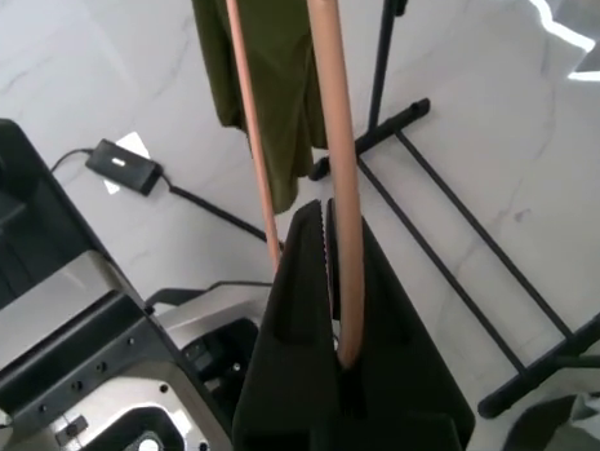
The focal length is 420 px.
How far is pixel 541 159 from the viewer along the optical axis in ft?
3.792

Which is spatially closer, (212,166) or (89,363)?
(89,363)

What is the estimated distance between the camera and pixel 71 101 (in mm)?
1294

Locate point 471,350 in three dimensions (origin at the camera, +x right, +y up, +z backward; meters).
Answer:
(0.417, -0.305, -1.022)

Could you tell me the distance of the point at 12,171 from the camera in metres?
0.434

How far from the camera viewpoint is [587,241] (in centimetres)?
107.7

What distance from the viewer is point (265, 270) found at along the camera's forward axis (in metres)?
1.128

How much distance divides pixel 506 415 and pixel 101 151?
1260 millimetres

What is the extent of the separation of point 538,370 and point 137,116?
4.204ft

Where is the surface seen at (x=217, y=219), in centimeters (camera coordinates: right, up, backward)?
(-23.3, 1.8, -117.2)

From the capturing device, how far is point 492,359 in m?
1.012

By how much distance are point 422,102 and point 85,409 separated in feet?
3.678

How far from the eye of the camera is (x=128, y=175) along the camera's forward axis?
117.1 cm

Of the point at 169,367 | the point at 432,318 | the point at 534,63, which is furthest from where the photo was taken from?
the point at 534,63

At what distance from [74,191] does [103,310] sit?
37.98 inches

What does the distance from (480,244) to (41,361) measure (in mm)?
1014

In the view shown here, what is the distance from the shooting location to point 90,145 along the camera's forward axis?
124.7cm

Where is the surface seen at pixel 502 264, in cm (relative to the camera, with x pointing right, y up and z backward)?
(51.7, -9.9, -107.7)

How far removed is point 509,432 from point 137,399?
0.911 metres

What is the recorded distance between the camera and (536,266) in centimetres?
106.9

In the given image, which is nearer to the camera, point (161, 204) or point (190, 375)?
point (190, 375)

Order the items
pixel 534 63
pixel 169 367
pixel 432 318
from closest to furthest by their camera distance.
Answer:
1. pixel 169 367
2. pixel 432 318
3. pixel 534 63
